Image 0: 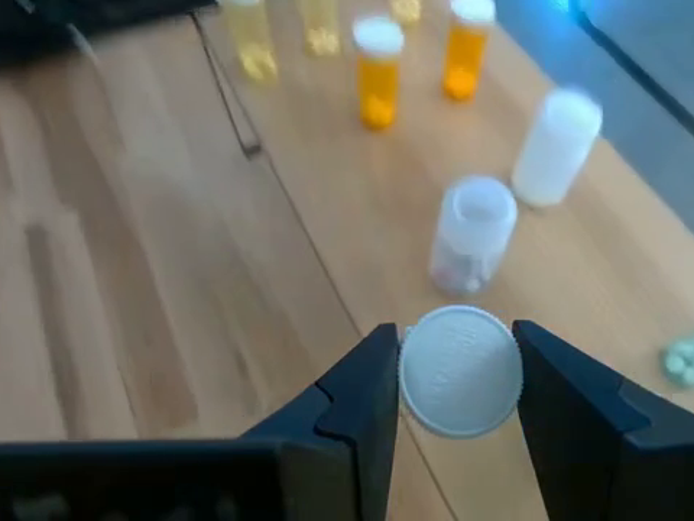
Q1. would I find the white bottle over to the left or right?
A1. right

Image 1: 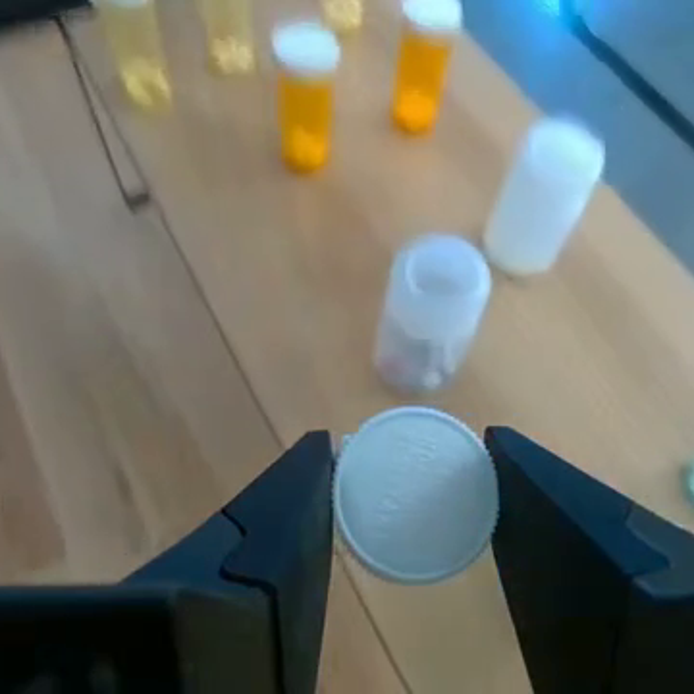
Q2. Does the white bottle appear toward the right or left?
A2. right

